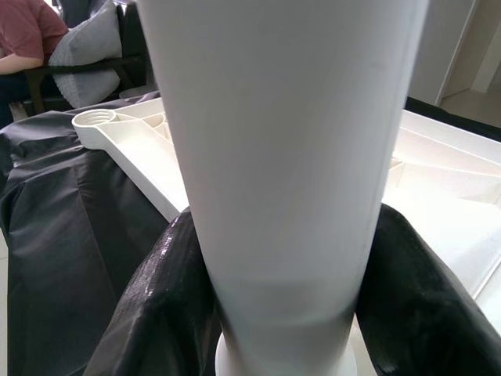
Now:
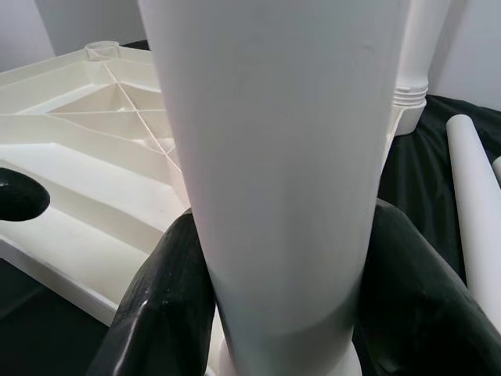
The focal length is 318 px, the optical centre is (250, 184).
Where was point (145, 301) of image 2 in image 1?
on the gripper
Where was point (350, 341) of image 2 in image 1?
on the gripper
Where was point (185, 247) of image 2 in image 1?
on the gripper
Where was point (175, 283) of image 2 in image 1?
on the gripper
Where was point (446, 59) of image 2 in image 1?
out of view
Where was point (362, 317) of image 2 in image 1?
on the gripper
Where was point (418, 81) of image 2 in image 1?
out of view
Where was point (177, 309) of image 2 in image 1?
on the gripper
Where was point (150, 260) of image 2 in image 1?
on the gripper
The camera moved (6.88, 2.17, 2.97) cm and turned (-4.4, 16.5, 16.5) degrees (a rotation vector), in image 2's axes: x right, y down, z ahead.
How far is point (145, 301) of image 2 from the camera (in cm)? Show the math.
Same point in image 1: it moves with the camera, so can't triangulate
Depth: about 5.5 cm
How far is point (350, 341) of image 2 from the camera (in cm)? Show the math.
Same point in image 1: it moves with the camera, so can't triangulate
Depth: about 7.8 cm
